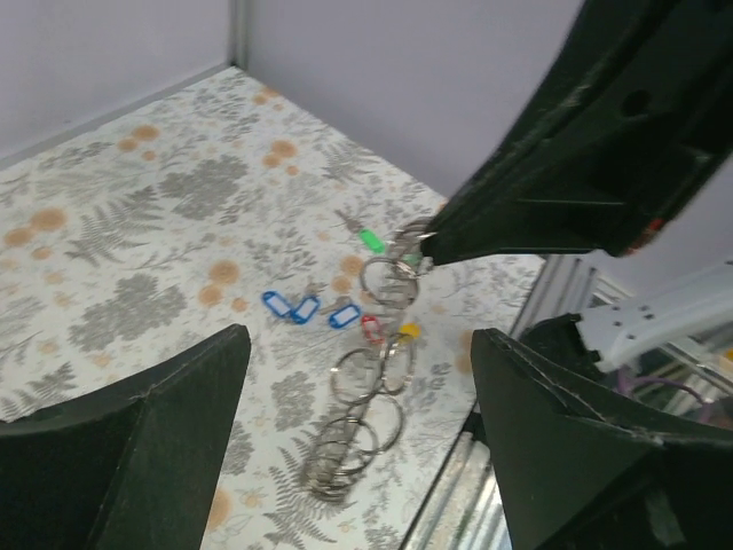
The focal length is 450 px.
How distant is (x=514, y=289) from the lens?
2.329 feet

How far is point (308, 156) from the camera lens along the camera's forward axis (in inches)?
30.46

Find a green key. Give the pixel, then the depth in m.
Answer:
[370,241], 0.693 m

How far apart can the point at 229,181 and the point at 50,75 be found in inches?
11.03

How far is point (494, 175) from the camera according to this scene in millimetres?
154

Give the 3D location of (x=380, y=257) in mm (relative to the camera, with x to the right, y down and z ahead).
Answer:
(18, -36, 680)

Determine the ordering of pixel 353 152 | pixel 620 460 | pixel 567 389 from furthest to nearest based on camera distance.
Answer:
1. pixel 353 152
2. pixel 567 389
3. pixel 620 460

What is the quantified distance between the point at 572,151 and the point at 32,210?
675 mm

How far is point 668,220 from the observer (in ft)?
0.569

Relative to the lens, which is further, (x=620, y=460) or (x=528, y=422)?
(x=528, y=422)

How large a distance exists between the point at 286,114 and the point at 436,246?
0.756 meters

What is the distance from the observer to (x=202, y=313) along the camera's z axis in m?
0.556

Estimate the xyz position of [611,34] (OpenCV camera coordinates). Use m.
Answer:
(0.078, -0.080, 0.142)

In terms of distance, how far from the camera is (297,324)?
1.902ft

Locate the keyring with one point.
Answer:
(372, 371)

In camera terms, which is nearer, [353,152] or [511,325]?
[511,325]

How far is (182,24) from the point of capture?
765mm

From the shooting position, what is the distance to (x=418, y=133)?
806mm

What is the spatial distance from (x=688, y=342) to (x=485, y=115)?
1.670ft
